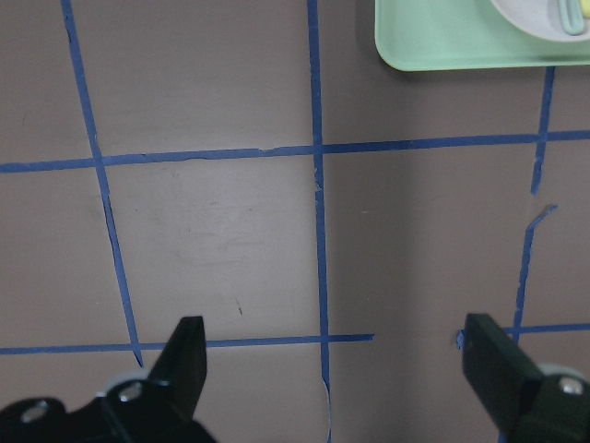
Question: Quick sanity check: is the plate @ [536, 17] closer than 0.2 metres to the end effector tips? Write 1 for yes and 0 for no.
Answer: 0

